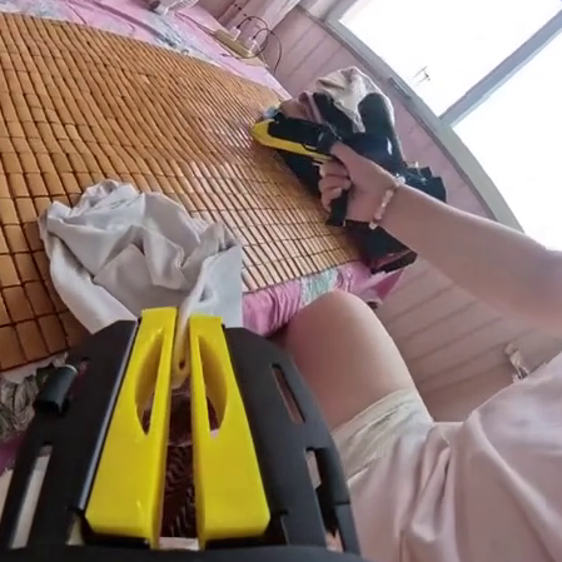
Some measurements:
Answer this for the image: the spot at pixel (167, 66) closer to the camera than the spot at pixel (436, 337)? Yes.
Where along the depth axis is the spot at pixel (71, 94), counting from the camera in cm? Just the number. 60.4
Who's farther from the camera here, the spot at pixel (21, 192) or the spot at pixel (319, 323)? spot at pixel (319, 323)
